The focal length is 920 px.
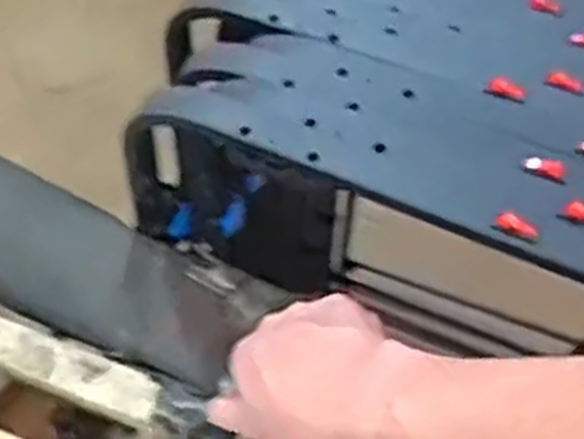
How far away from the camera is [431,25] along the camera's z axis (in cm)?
73.0

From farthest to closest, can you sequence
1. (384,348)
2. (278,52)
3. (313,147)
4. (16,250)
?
(16,250)
(278,52)
(313,147)
(384,348)

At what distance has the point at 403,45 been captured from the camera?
2.318ft

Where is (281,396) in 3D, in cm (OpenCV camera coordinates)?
(-0.7, 10.0, 54.1)

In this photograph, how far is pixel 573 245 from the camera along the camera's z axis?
1.893 ft

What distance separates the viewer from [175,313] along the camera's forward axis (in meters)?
0.738

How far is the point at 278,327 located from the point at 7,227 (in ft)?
1.050

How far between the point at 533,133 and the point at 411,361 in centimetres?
21.0

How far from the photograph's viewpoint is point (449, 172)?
612 millimetres

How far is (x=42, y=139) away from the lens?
2506 millimetres

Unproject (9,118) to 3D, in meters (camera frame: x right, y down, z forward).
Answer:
(-0.789, -0.281, 2.503)

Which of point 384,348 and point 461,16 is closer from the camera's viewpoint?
point 384,348

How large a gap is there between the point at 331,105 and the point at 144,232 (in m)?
0.230

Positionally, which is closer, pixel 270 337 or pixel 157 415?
pixel 270 337

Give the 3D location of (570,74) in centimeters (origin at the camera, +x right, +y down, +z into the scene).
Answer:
(20.3, -10.7, 68.9)

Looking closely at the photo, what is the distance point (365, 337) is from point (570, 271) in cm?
13.4

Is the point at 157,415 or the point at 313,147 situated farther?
the point at 157,415

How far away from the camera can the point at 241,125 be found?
0.625 meters

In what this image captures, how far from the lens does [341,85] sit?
2.171 feet

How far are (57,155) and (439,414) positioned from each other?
217.3 centimetres

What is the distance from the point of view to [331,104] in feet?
2.128

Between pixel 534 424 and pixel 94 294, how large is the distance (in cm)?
41.4

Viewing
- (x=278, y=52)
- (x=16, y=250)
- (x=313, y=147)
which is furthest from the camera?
(x=16, y=250)
